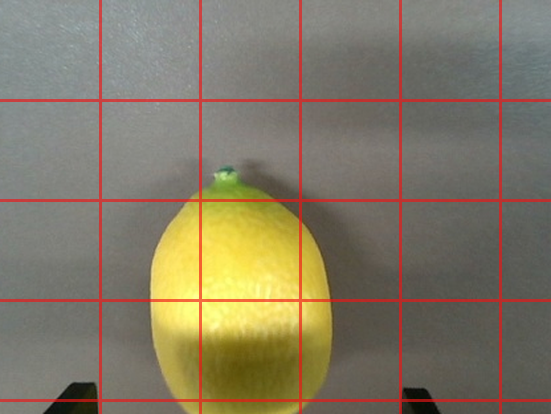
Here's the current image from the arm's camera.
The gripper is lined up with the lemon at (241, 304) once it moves 2 mm left and 36 mm up.
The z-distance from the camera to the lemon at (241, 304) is 157 mm.
